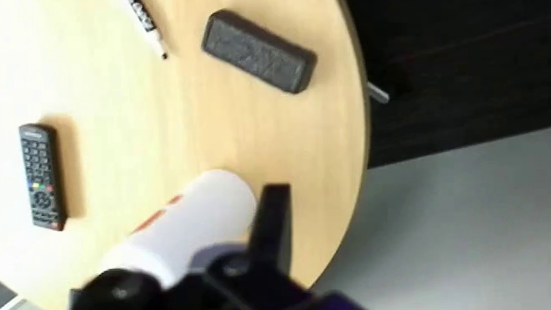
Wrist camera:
Query: How much more depth does the spot at pixel <88, 195> have than the black eraser near <259, 51>? In cm, please.
Result: 20.2 cm
Query: Quick sanity check: the remote near <40, 175> more than 52 cm out from the camera? (yes/no)
Result: yes
Query: Quick one: depth of the white marker near <138, 10>? In cm, please.
Result: 73.7 cm
